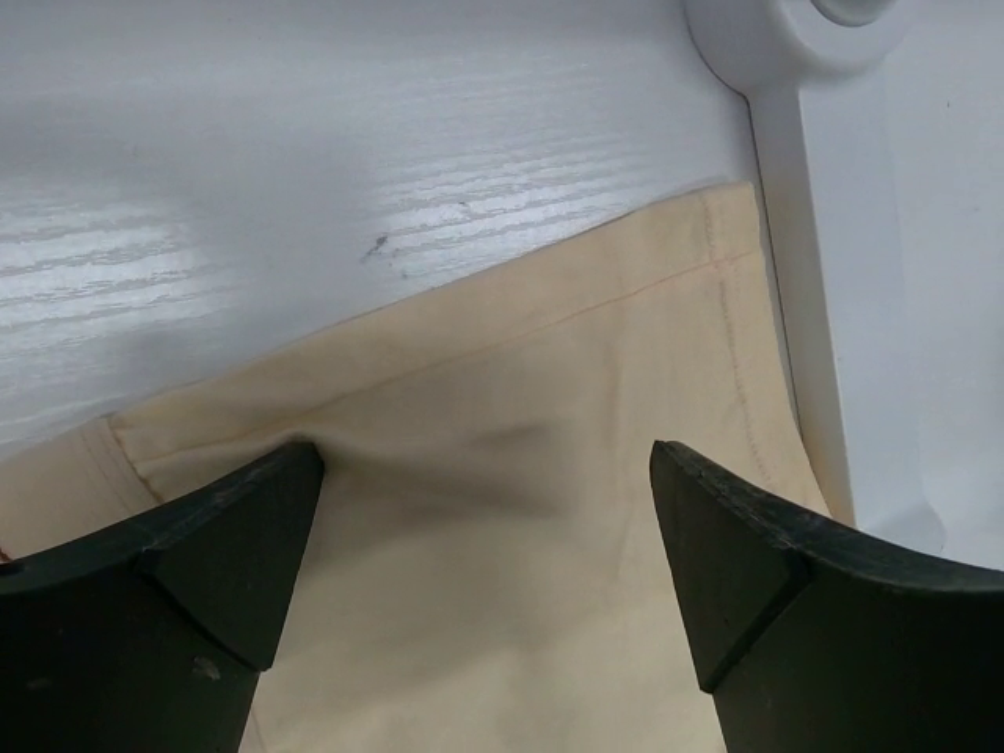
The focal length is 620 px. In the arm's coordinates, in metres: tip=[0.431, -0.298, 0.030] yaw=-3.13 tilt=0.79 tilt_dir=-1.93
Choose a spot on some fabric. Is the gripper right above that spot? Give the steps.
Fabric: pixel (516, 472)
Spot straight below the gripper: (463, 436)
Gap right in the image ≈ 0.016 m
Gap up in the image ≈ -0.012 m
Image right, in the arm's axes = (cos(yaw), sin(yaw)) = (cos(-3.13), sin(-3.13)) = (-1.000, -0.012)
Image up, in the arm's axes = (-sin(yaw), cos(yaw)) = (0.012, -1.000)
Move = gap right × image right + gap up × image up = 0.016 × (-1.000, -0.012) + (-0.012) × (0.012, -1.000) = (-0.016, 0.012) m
Goal = tip + move = (0.431, -0.298) + (-0.016, 0.012) = (0.415, -0.286) m
Length of the move = √((-0.016)² + 0.012²) = 0.02000 m
Lined up (within 0.02 m)? 0.02000 ≥ 0.02, so no
